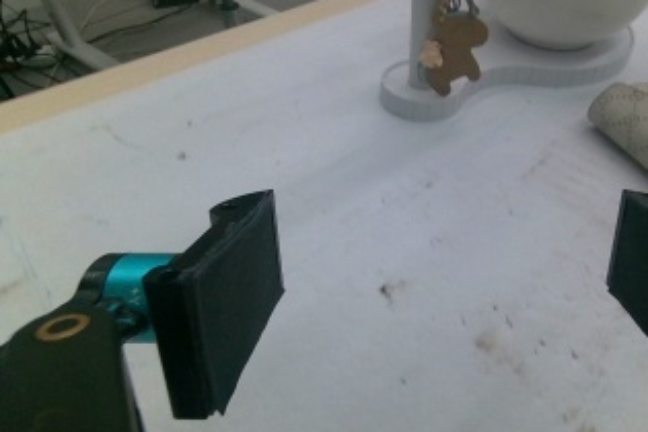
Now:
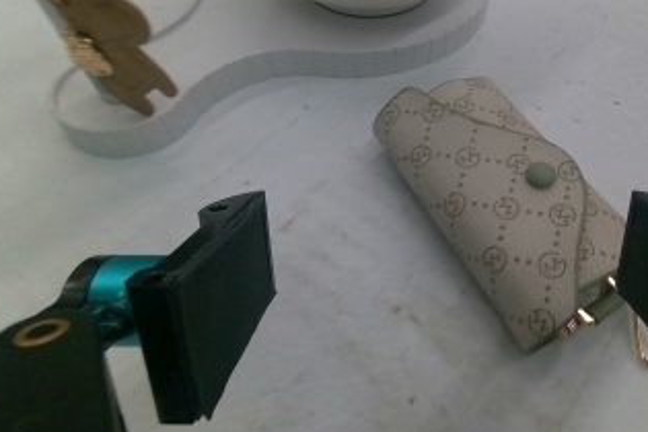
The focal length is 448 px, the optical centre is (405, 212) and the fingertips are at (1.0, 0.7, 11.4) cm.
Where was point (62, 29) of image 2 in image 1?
[423, 38]
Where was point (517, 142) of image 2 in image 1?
out of view
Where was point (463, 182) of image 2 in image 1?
out of view
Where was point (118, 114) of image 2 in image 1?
[425, 93]
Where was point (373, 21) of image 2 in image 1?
[561, 53]
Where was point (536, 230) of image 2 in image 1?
out of view
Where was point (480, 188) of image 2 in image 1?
out of view
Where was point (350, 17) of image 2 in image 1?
[545, 50]
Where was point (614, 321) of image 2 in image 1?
out of view
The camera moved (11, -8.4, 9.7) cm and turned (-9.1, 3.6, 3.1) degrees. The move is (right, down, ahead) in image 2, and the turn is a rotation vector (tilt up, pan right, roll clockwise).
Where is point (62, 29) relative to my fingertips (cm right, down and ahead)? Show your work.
In image 1: (423, 38)
Lens distortion: small
With the camera's turn undone = (423, 38) rotated by (9.1, -3.6, -3.1) degrees = (383, -50)
Disparity in x = 383 - 62 = 321 px
Pixels from centre = 383 - 405 = -22 px
Depth = (focal length · move right - pixels from centre · move ahead) / disparity = (448 · 11 - (-22) · 9.7) / 321 = (4928 - (-213.4)) / 321 = 5141.4 / 321 = 16.0 cm
Right of the camera ≈ -12.4 cm
Down from the camera ≈ -6.6 cm
Offset = (right, down, depth) - fingertips = (-12.4, -6.6, 16.0) - (1.0, 0.7, 11.4) = (-13.4, -7.3, 4.6) cm
Between the fingers? no
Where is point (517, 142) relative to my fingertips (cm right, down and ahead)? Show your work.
In image 1: out of view, so can't triangulate
Depth by eye ≈ 16.2 cm
Right of the camera = (x - centre x) · depth / focal length = (517 - 405) · 16.2 / 448 = 4.0 cm
Down from the camera = (y - centre y) · depth / focal length = (142 - 212) · 16.2 / 448 = -2.5 cm
Offset = (right, down, depth) - fingertips = (4.0, -2.5, 16.2) - (1.0, 0.7, 11.4) = (3.0, -3.2, 4.8) cm
Between the fingers? no
